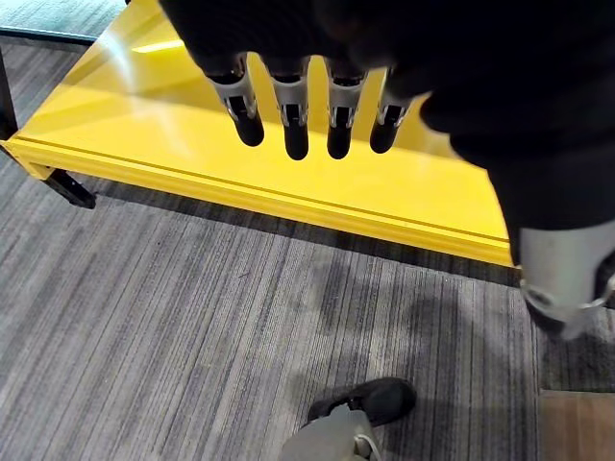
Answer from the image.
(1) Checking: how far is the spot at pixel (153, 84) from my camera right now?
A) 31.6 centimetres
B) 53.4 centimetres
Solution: B
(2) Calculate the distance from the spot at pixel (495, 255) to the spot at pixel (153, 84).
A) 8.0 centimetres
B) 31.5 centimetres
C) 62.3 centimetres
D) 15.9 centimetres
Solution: C
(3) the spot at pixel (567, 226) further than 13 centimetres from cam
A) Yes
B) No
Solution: B
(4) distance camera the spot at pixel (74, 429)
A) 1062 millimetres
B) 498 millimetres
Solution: B
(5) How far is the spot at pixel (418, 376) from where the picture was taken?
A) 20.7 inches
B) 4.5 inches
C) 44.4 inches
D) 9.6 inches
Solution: A
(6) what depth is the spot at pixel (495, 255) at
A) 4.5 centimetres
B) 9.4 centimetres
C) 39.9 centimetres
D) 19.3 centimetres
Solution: C
